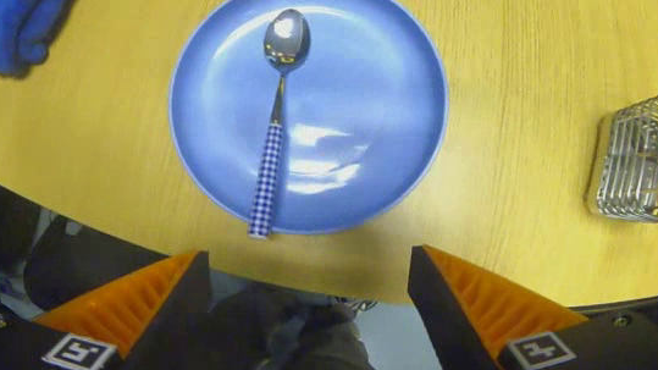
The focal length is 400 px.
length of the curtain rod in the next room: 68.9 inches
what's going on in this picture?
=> a spoon with a checkered handle is lying on a blue plate on a light wooden table, with a metal wire basket off to the right and the gripper's orange-padded fingers at the bottom.
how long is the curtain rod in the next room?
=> the curtain rod in the next room is 68.9 inches long.
What is the direct line distance between the spoon at pixel 277,112 and the blue plate at pixel 365,88? (Unit: cm)
=> Roughly 7.0 centimeters in a straight line.
Range to the blue plate at pixel 365,88? (Unit: cm)
=> About 29.1 centimeters.
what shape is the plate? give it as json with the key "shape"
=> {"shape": "round"}
How far away from the viewer does the spoon at pixel 277,112 sit? (Unit: cm)
=> It's about 29.1 centimeters away.
